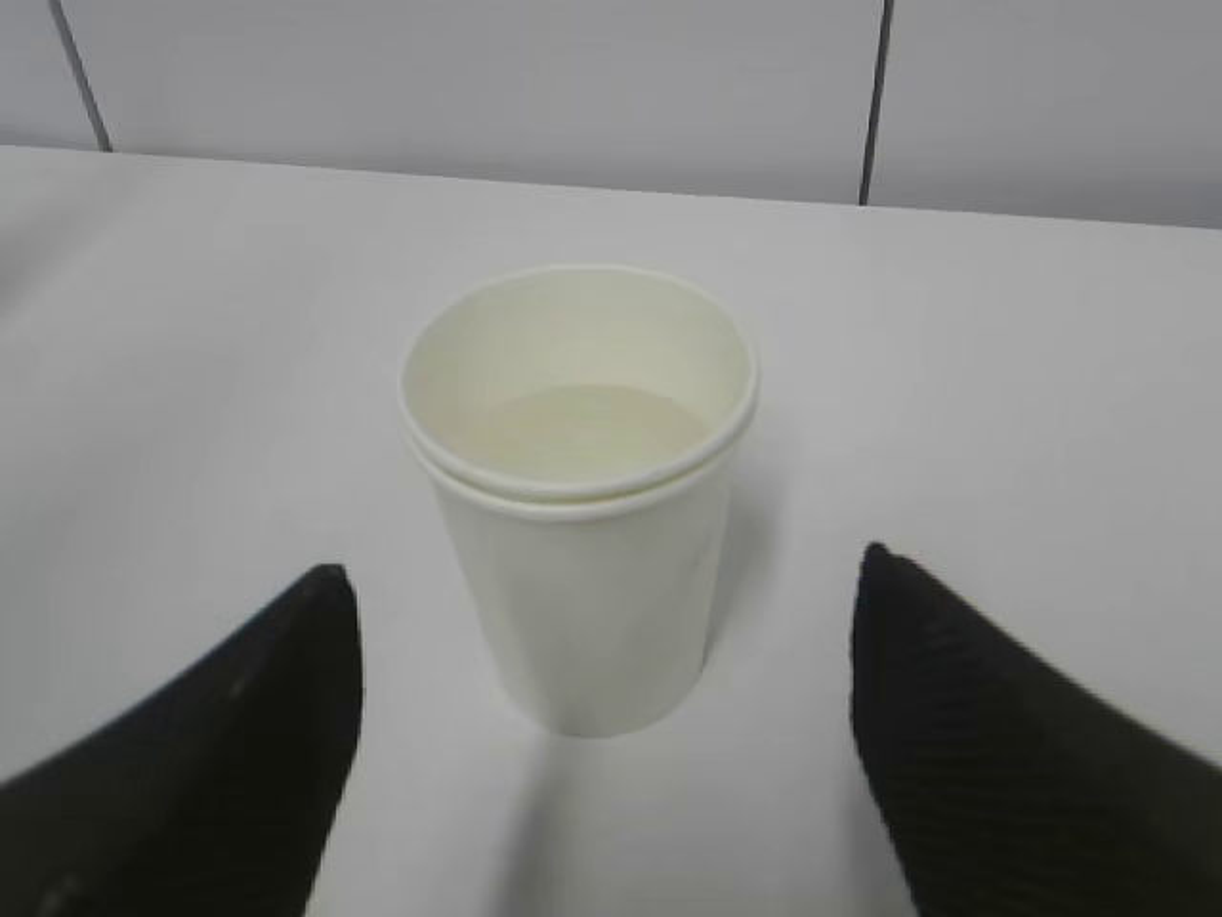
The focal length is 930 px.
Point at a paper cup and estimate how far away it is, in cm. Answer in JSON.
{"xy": [579, 400], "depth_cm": 21.8}
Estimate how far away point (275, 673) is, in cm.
9.3
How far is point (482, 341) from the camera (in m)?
0.209
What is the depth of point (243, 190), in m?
0.469
